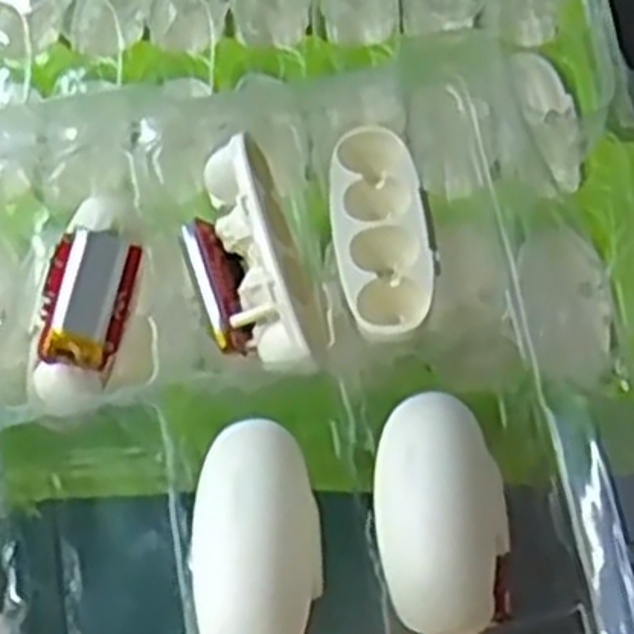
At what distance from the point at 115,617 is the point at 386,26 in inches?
9.64

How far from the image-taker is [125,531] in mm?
284

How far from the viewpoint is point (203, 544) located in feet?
0.781

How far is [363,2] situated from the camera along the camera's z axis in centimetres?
43.6

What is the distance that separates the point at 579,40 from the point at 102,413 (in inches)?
8.64

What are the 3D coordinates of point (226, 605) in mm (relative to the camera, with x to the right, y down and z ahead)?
(-19, 61, 229)

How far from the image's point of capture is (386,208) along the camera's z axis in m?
0.291

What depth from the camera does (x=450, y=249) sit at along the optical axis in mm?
340

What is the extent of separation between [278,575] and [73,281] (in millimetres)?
93

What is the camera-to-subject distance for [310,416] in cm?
29.6

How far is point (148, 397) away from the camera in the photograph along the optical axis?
263 mm

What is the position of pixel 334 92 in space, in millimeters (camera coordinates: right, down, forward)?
(6, -81, 402)

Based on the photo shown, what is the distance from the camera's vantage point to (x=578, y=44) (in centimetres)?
38.5

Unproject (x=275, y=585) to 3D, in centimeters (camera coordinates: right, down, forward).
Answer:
(-0.9, 5.7, 23.3)

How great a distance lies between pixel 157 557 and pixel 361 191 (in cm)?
10.8

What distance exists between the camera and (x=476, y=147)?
0.382 m

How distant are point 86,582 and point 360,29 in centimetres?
24.7

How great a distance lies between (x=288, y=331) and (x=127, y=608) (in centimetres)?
8.1
